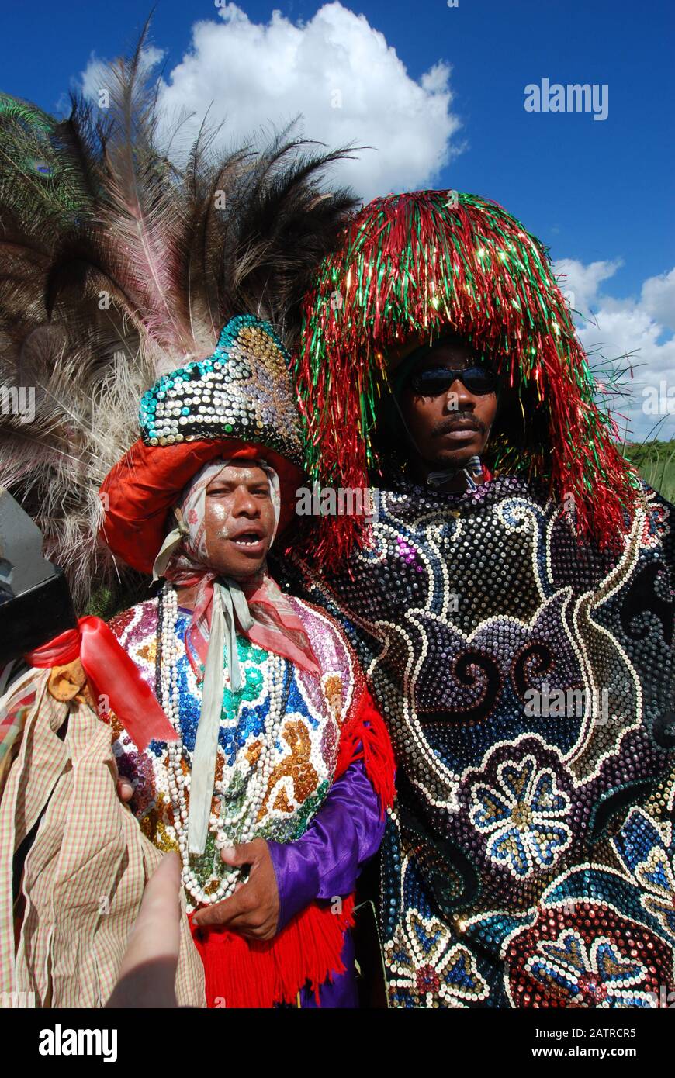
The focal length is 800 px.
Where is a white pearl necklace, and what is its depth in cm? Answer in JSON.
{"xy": [181, 781], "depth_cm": 111.9}
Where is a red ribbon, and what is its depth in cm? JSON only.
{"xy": [109, 678], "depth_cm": 98.5}
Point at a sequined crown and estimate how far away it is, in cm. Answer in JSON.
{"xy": [227, 395], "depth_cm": 113.9}
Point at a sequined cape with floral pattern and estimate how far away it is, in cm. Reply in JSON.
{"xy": [519, 747], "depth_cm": 132.2}
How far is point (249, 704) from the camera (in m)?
1.17
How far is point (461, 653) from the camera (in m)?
1.32
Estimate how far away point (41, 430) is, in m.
1.21
